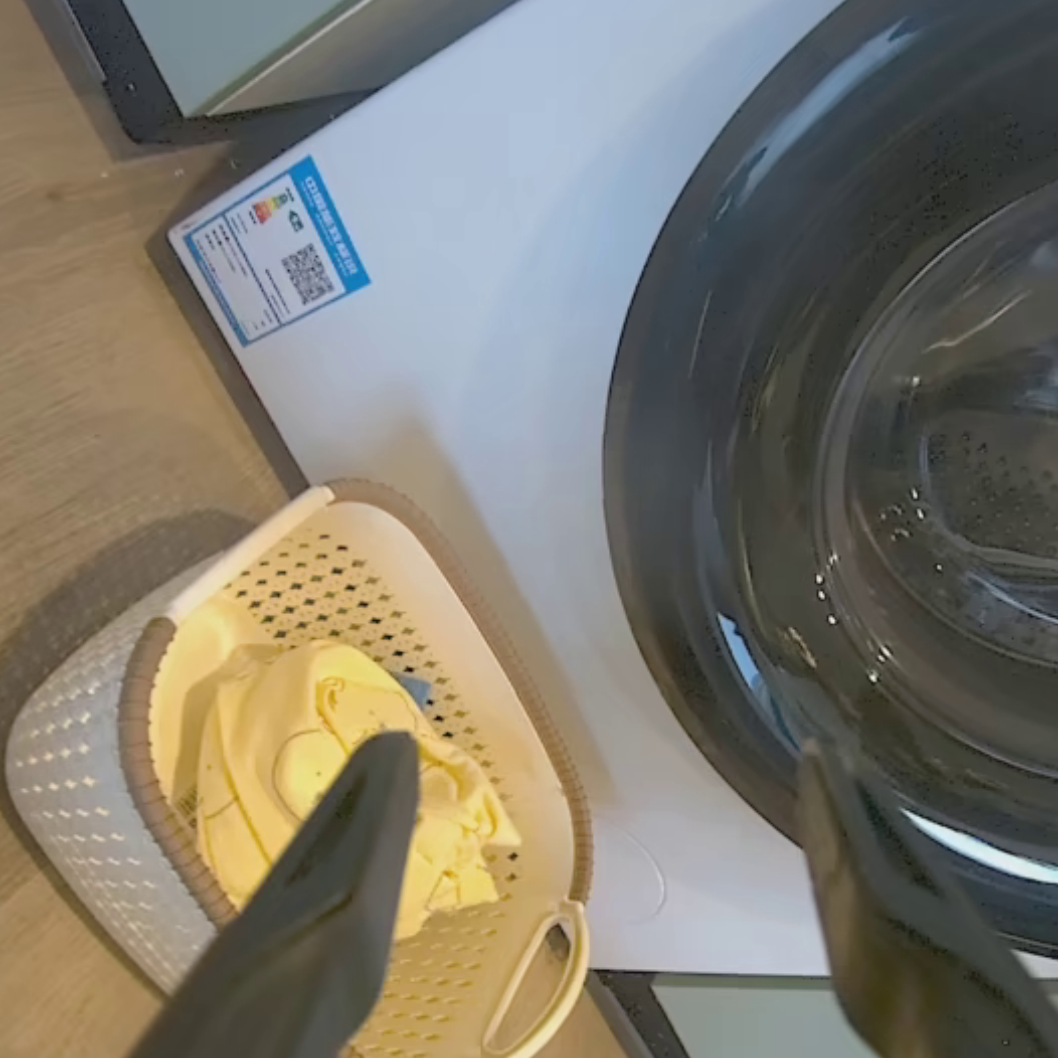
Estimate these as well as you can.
Side to side, the width of the blue sticker seen at (274, 254) is about sixty-nine millimetres.
The estimated depth of the blue sticker seen at (274, 254) from the camera is five hundred fifty-one millimetres.
From where the picture was taken, the cream perforated plastic basket is about five hundred fifty-eight millimetres away.
